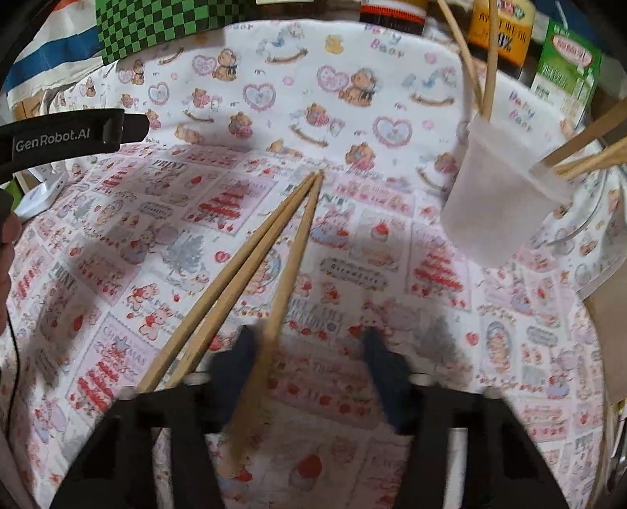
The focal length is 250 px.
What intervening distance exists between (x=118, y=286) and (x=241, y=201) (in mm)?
119

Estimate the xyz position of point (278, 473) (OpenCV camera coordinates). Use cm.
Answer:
(-1.6, 10.2, 8.1)

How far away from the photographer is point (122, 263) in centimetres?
14.8

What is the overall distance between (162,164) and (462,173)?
0.304 meters

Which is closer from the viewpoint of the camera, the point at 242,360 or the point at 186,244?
the point at 242,360

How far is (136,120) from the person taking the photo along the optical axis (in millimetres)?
106

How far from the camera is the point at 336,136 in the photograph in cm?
22.3

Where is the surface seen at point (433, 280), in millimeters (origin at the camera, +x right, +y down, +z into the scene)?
(86, 18, 161)

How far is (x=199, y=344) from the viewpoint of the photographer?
11.6cm

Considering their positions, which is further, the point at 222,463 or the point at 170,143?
the point at 170,143

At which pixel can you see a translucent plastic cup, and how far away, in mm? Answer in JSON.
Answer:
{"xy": [500, 197], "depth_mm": 129}

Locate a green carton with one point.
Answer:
(568, 64)

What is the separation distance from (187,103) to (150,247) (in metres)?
0.180

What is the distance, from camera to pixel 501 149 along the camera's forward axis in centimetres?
11.2

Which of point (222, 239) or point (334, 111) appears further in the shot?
point (334, 111)

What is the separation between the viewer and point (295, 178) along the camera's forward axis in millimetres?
223

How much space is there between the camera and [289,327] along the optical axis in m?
0.132

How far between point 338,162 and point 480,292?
183mm

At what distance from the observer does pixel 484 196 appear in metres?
0.141
